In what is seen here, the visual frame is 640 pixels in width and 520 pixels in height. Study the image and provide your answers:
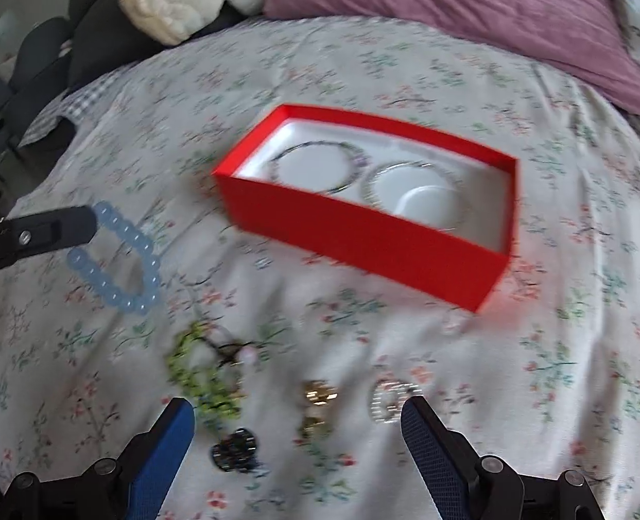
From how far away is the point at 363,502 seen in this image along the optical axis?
117 mm

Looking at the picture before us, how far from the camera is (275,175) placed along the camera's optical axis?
208 mm

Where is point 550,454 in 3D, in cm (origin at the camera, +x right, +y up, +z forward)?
(13.4, -9.9, 11.7)

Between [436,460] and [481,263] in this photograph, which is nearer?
[436,460]

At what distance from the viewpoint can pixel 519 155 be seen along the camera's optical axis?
246 millimetres

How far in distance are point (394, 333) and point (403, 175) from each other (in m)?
0.102

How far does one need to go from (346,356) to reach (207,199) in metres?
0.171

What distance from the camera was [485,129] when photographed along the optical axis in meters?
0.269

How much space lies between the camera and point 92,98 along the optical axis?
58.5 cm

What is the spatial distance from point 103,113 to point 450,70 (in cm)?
59.5

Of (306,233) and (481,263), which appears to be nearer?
(481,263)

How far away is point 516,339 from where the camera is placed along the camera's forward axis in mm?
158

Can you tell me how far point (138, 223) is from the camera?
24.5 cm

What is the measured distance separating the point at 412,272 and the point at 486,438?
101mm

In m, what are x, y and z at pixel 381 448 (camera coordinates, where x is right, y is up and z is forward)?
(0.032, -0.091, 0.135)

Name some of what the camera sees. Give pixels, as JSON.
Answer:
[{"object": "green bead bracelet", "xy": [199, 373]}]

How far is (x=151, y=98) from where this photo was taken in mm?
428

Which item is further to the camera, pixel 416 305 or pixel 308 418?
pixel 416 305
